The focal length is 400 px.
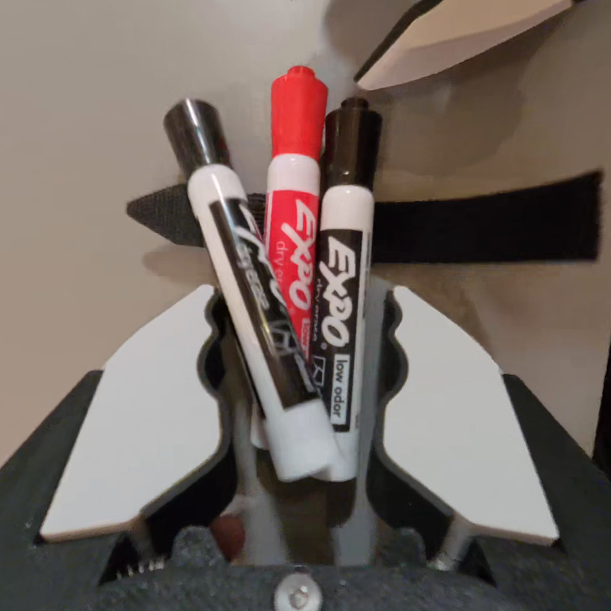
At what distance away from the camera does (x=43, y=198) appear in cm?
14.6

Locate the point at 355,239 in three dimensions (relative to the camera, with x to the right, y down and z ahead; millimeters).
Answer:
(15, -20, 125)

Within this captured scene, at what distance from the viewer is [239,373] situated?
14.5 centimetres

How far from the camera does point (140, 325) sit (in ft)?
0.476

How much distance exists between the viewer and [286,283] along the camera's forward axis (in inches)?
4.89

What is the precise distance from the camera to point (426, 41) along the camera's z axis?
114 mm

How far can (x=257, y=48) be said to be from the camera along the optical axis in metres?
0.149

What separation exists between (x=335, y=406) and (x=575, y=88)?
0.142 meters

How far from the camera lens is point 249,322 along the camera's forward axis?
113mm

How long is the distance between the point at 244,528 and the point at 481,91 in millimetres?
179

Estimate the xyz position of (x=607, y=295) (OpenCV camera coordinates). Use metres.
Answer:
(0.109, -0.003, 0.147)

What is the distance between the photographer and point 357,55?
149 millimetres

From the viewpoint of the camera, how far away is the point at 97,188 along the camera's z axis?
14.6 centimetres

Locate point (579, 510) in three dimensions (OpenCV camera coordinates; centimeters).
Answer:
(4.4, 3.3, 6.3)

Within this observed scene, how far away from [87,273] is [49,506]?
10.0 cm

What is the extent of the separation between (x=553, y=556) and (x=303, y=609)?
0.121ft

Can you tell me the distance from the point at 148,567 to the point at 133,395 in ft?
0.112
